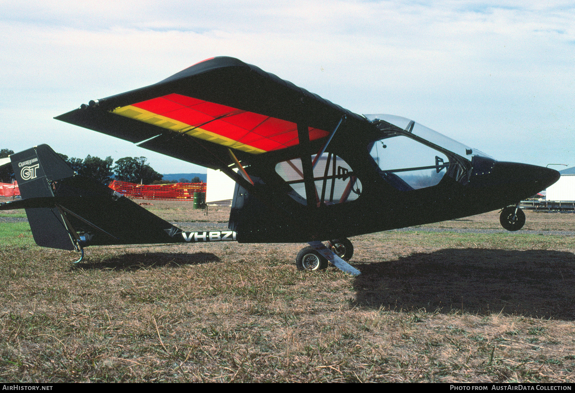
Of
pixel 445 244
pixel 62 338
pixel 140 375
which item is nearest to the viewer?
pixel 140 375

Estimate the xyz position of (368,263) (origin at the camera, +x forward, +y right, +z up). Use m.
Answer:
(7.27, 1.64, -1.36)

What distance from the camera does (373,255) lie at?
8.36 meters

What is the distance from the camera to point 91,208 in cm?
643

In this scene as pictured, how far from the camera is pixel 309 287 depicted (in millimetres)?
5203

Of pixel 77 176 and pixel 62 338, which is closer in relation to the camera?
pixel 62 338

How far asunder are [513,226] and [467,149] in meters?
1.31

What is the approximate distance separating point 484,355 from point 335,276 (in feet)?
9.97

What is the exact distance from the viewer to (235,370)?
2.62m

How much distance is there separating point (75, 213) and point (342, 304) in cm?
493

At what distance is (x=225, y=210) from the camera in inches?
1041

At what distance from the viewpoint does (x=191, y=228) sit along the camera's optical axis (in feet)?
46.3

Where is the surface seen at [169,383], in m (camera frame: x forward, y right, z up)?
(2.44, -0.80, -1.27)

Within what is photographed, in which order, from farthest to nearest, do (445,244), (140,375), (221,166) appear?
(445,244), (221,166), (140,375)

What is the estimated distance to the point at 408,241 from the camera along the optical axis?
10.8 meters

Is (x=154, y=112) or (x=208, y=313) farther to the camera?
(x=154, y=112)

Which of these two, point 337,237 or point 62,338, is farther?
point 337,237

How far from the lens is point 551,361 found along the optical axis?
109 inches

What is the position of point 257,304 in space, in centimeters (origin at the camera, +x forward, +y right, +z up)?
(427, -36, -128)

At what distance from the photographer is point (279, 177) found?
6488mm

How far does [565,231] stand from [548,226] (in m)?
2.48

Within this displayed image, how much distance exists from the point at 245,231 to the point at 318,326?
3.32 meters

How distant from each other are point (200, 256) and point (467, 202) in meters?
5.46
